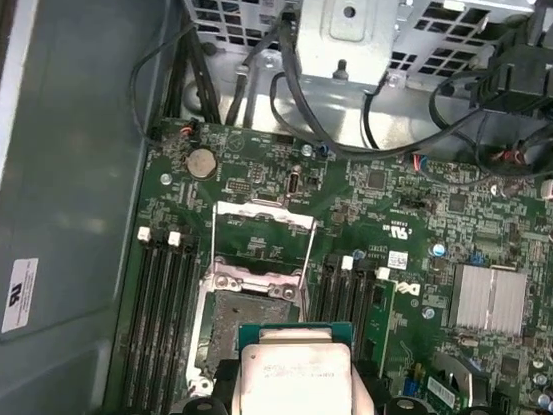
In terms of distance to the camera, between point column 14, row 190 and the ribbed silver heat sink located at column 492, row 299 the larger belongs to the ribbed silver heat sink located at column 492, row 299.
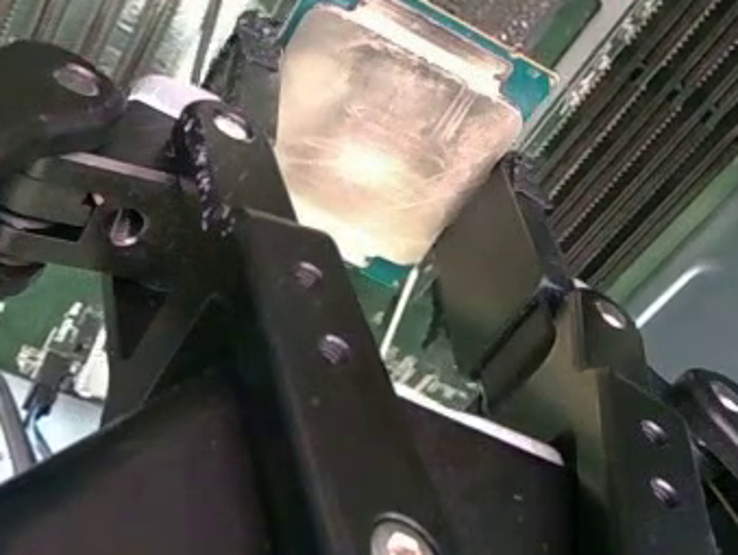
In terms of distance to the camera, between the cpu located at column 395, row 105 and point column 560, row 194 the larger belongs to point column 560, row 194.
